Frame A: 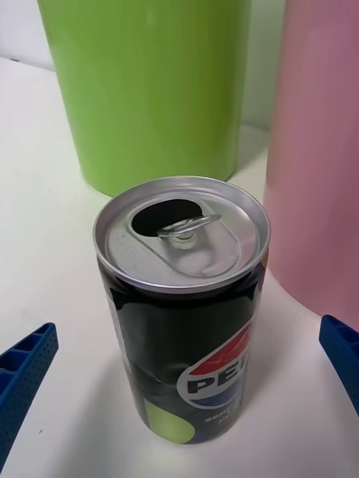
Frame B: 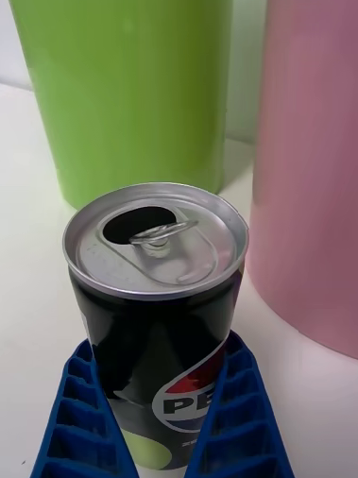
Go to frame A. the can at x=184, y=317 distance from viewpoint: 9 centimeters
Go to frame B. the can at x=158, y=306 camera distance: 9 centimeters
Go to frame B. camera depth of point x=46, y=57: 22 centimeters
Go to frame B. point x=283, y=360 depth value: 20 centimeters
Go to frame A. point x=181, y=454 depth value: 15 centimeters
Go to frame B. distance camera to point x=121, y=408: 13 centimeters
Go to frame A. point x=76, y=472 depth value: 15 centimeters
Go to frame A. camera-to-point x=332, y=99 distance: 14 centimeters
